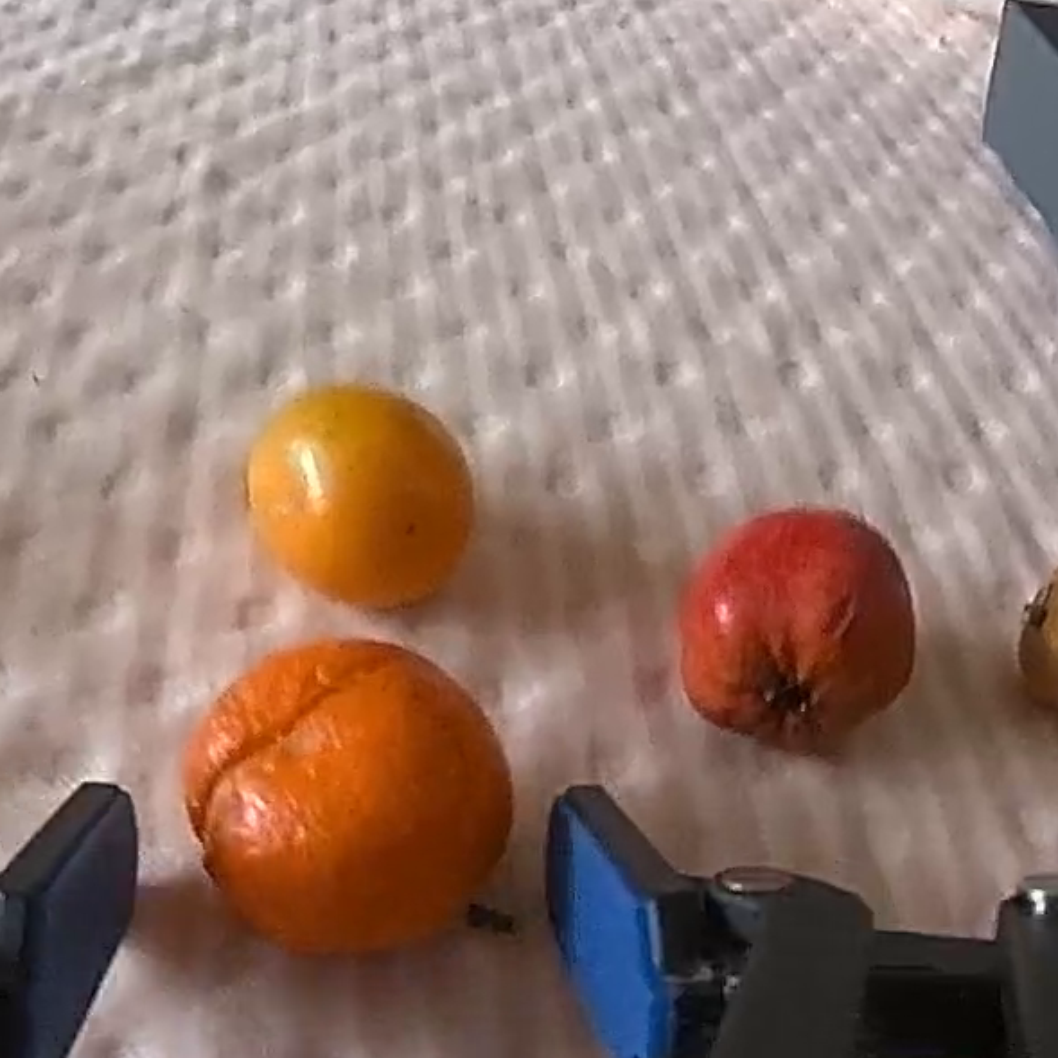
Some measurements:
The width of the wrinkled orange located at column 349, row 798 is 4 cm.
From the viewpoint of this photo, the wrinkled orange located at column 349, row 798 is 15 cm away.
